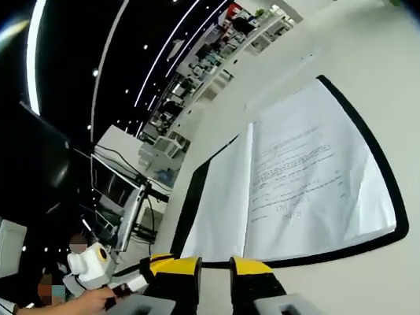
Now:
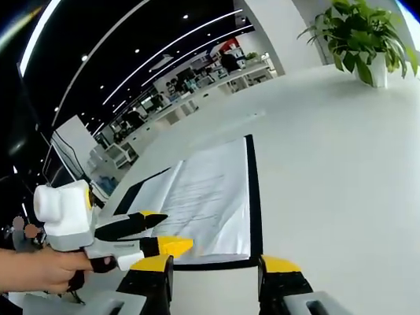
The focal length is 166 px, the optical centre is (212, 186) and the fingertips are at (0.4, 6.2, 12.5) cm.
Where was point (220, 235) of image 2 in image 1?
[361, 206]
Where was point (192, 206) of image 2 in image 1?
[296, 173]
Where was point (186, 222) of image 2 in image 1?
[298, 196]
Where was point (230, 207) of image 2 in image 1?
[354, 163]
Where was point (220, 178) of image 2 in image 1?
[315, 131]
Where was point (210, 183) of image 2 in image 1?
[306, 140]
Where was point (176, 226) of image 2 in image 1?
[283, 205]
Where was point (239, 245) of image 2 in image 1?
[387, 215]
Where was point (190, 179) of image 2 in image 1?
[277, 139]
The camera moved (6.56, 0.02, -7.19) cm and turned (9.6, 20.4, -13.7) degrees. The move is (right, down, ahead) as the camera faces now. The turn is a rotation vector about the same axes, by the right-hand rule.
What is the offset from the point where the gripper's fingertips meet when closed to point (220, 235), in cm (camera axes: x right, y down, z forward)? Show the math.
Same point in image 1: (361, 206)
Lens distortion: too large to triangulate
Depth ≈ 20.1 cm
Right of the camera ≈ 1.1 cm
Down from the camera ≈ 6.2 cm
From the fingertips = (right, down, depth) - fingertips = (1.1, 6.2, 20.1) - (0.4, 6.2, 12.5) = (0.7, 0.0, 7.6) cm
Between the fingers? no
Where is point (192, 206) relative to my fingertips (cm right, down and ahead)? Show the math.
Same point in image 1: (296, 173)
Lens distortion: too large to triangulate
Depth ≈ 28.7 cm
Right of the camera ≈ -3.4 cm
Down from the camera ≈ 3.6 cm
From the fingertips = (right, down, depth) - fingertips = (-3.4, 3.6, 28.7) - (0.4, 6.2, 12.5) = (-3.8, -2.6, 16.2) cm
Between the fingers? no
